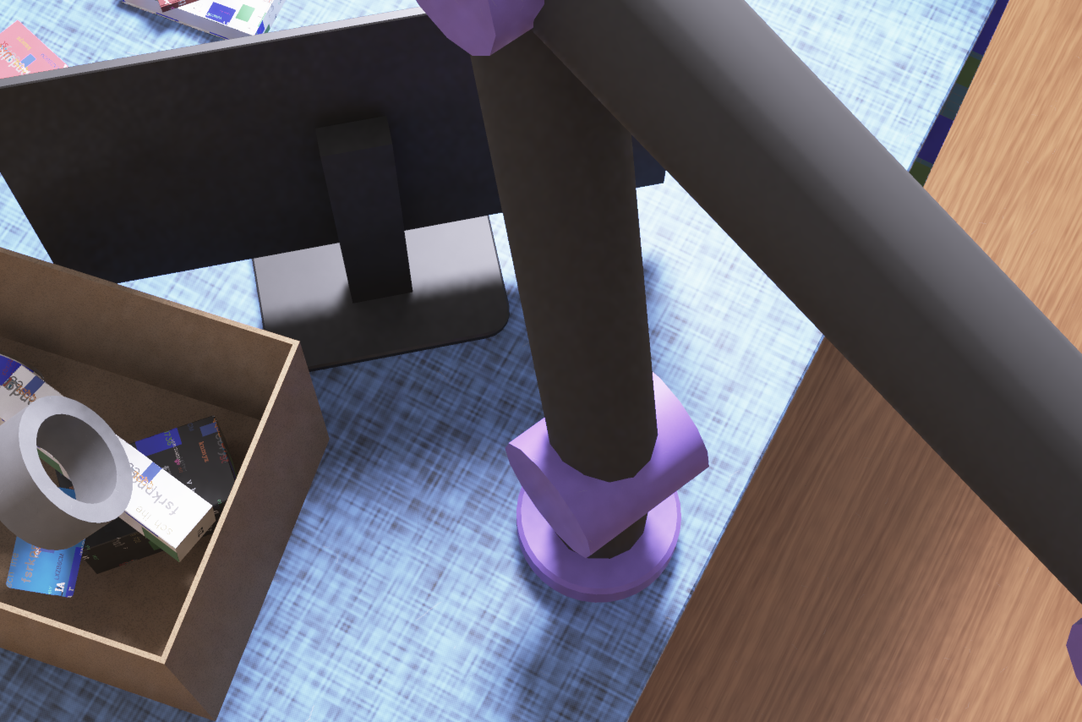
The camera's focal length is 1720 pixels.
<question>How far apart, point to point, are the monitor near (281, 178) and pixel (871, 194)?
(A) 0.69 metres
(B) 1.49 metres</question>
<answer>A</answer>
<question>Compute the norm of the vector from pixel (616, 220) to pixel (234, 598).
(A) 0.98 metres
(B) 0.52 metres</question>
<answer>B</answer>
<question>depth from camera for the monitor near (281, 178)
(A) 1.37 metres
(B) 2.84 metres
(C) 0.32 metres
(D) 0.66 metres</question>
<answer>A</answer>
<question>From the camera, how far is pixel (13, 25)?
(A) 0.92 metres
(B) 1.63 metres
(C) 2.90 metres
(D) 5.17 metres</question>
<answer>B</answer>
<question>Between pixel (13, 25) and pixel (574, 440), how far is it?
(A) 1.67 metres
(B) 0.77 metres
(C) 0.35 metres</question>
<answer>B</answer>
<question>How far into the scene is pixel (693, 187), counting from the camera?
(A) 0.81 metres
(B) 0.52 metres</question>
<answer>A</answer>
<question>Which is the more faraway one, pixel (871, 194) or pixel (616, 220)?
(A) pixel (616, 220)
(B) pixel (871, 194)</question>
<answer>A</answer>
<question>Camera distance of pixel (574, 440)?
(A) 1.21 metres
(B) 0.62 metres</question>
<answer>A</answer>
